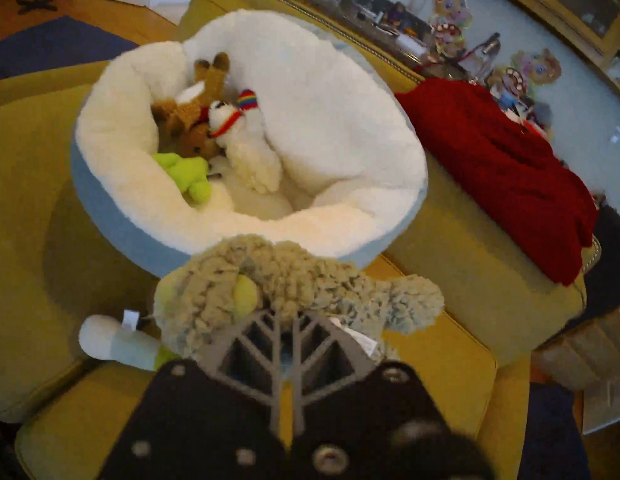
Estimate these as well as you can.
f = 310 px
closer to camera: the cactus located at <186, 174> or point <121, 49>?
the cactus located at <186, 174>

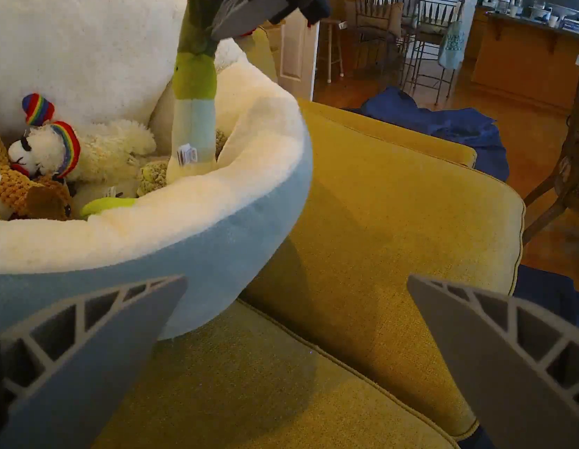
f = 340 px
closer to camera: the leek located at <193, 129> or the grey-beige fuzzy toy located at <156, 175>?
the leek

